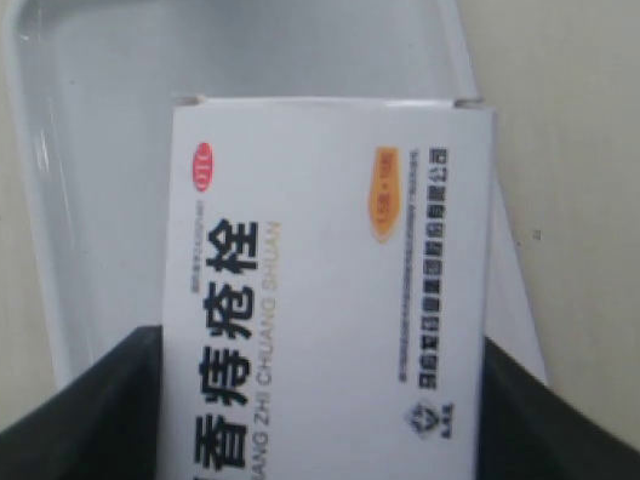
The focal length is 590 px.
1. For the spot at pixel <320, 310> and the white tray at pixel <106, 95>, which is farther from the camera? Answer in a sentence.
Out of the spot at pixel <320, 310> and the white tray at pixel <106, 95>, the one further from the camera is the white tray at pixel <106, 95>.
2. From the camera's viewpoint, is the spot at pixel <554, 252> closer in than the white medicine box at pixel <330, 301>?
No
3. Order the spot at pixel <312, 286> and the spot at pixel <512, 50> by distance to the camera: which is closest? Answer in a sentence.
Comparing the spot at pixel <312, 286> with the spot at pixel <512, 50>, the nearer to the camera is the spot at pixel <312, 286>.
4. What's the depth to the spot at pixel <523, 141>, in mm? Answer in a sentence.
From the lens, the spot at pixel <523, 141> is about 257 mm away.
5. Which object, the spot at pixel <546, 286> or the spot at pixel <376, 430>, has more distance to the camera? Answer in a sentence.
Measured from the camera, the farther of the spot at pixel <546, 286> and the spot at pixel <376, 430> is the spot at pixel <546, 286>.
